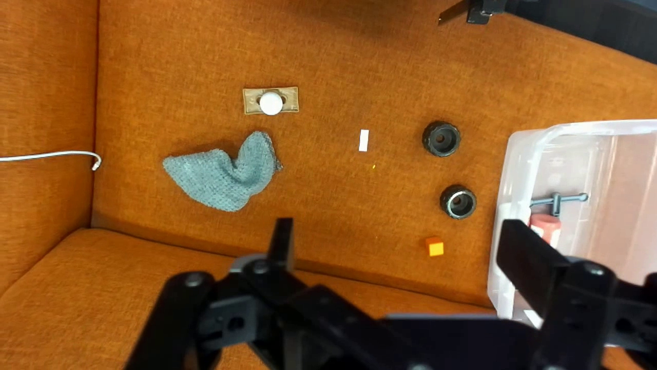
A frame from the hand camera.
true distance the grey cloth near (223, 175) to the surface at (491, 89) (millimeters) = 483
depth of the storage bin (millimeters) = 626
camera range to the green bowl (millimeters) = No green bowl in this image
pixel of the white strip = (364, 140)
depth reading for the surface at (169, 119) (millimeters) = 634
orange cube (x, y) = (434, 246)
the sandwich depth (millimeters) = Not found
